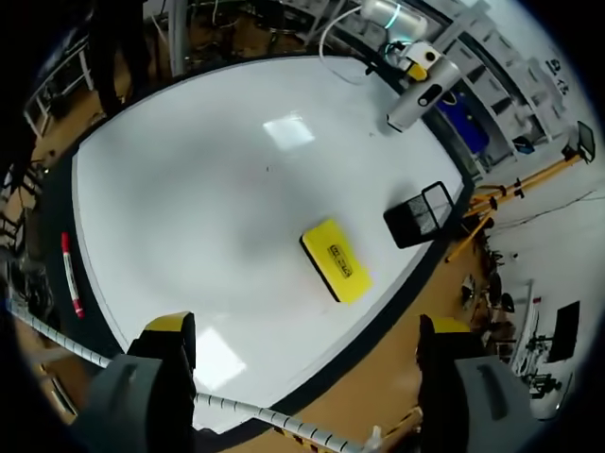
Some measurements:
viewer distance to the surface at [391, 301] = 296 millimetres
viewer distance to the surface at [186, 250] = 220 millimetres
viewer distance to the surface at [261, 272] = 244 millimetres
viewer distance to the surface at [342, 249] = 256 millimetres
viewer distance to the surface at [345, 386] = 951 millimetres
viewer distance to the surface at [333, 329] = 253 millimetres
